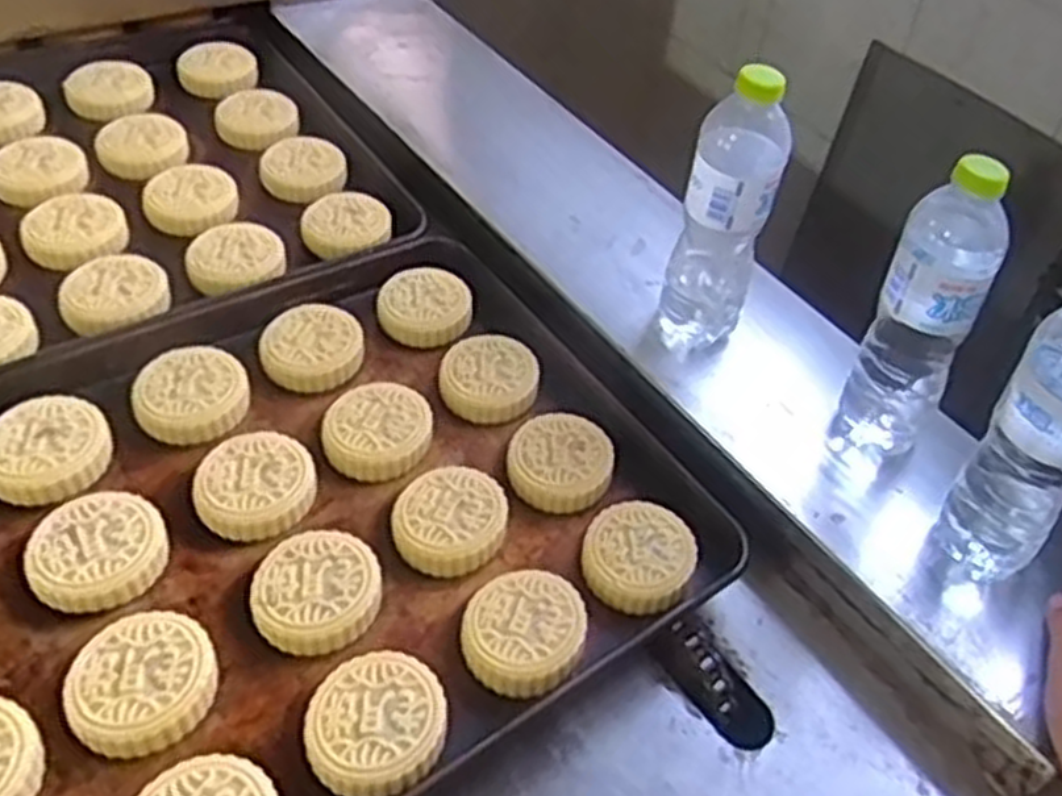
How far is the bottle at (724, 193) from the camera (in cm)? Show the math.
Edge pixels: (768, 64), (676, 355)
Real size ≈ 22.2 cm
Apparent size = √((768 - 676)² + (355 - 64)²) = 305 px
Focal length ≈ 1000 px
Depth = focal length × real size / apparent size = 1000 × 22.2 / 305 = 72.8 cm
